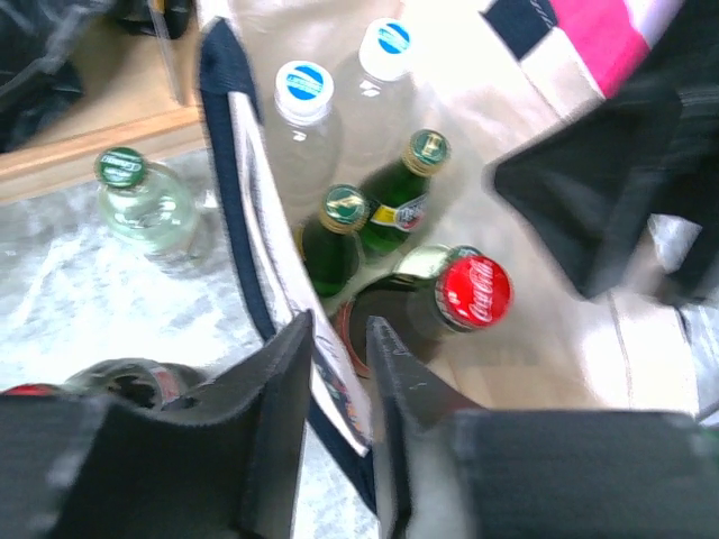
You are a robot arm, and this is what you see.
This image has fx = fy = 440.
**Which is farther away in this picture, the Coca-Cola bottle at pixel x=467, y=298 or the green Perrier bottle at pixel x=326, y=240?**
green Perrier bottle

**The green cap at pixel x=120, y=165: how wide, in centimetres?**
2.7

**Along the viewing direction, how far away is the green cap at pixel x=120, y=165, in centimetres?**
25.9

